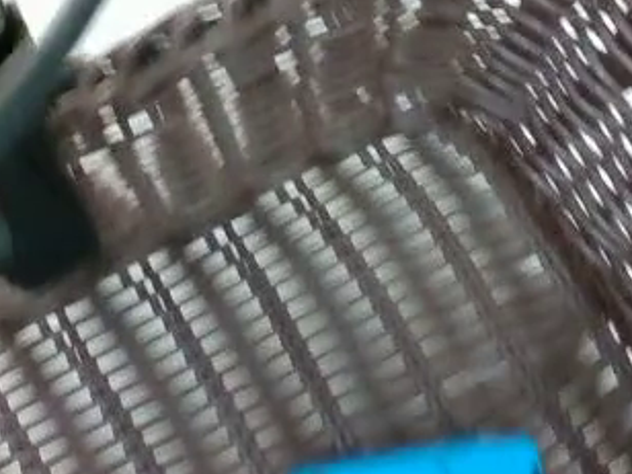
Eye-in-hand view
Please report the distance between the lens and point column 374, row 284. 16.1 inches
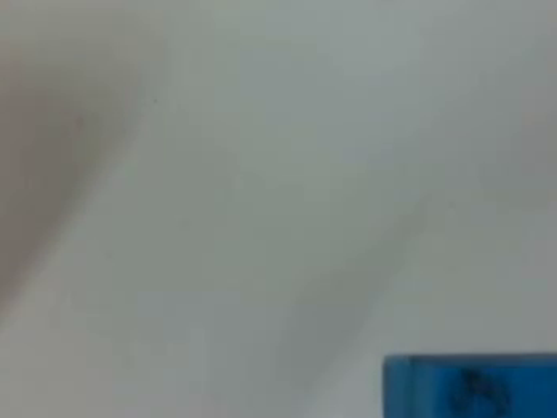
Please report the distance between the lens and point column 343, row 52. 17.2 inches
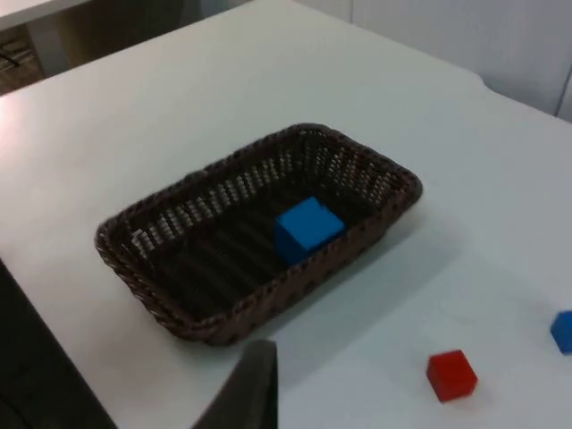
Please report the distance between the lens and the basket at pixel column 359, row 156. 23.5 inches
